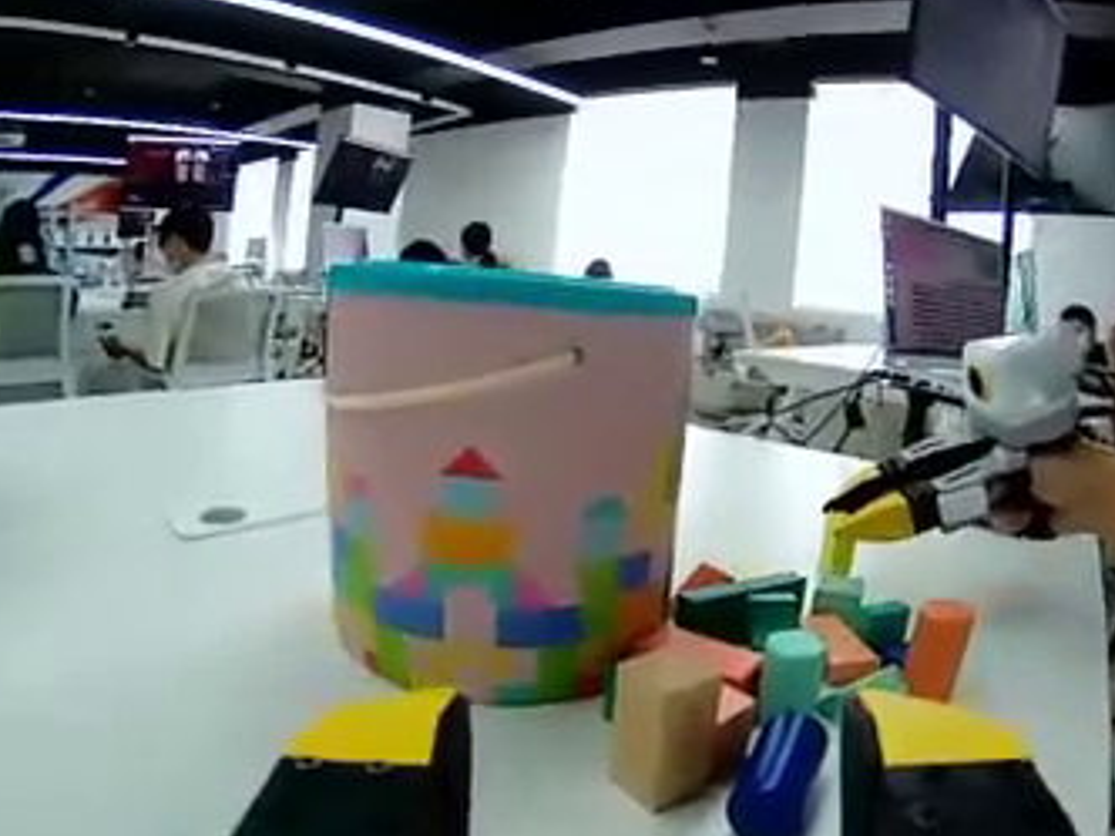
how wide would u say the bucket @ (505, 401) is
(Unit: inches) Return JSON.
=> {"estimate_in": 6.7}
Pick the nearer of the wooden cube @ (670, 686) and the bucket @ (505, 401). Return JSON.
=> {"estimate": "wooden cube"}
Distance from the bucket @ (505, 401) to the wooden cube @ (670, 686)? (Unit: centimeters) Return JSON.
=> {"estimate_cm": 13.2}
